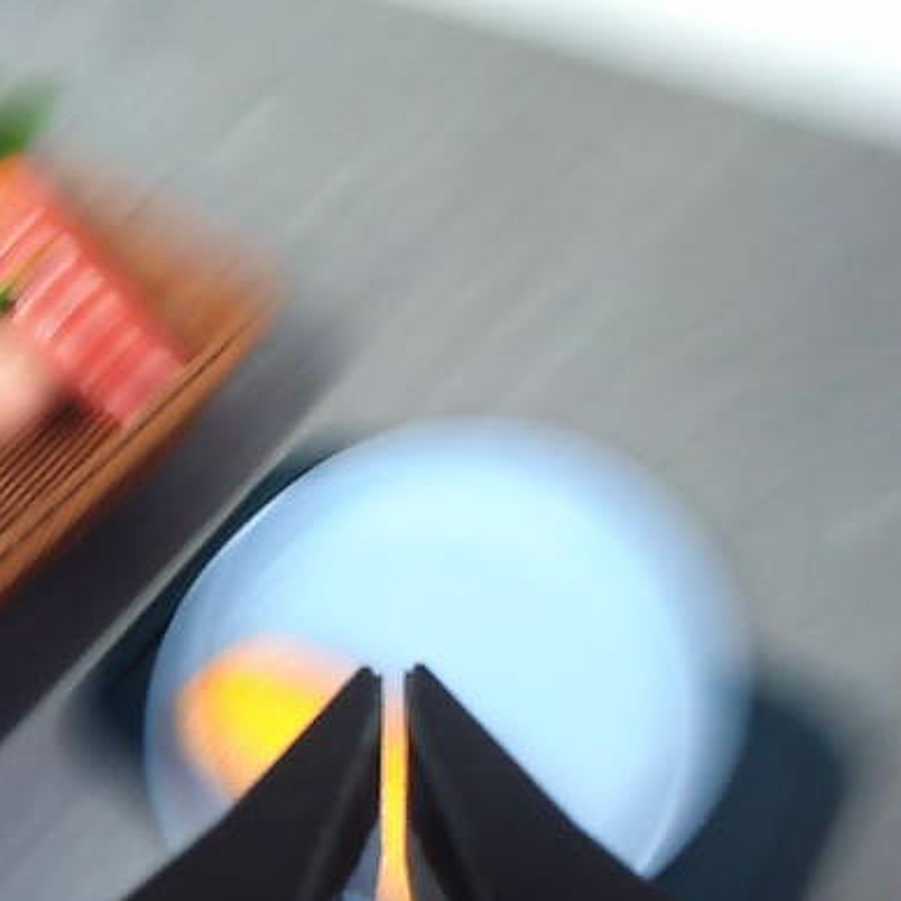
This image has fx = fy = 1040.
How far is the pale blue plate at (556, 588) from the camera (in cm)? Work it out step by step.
Actual span ~ 23.0 cm
Opposite edges: (168, 626), (748, 658)
Span in pixels = sqrt((748 - 168)**2 + (658 - 626)**2) = 581 px
Depth = focal length * actual span / span in pixels = 1040 * 23.0 / 581 = 41.2 cm
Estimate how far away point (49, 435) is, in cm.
48.1
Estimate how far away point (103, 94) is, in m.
0.67
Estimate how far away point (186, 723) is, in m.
0.40
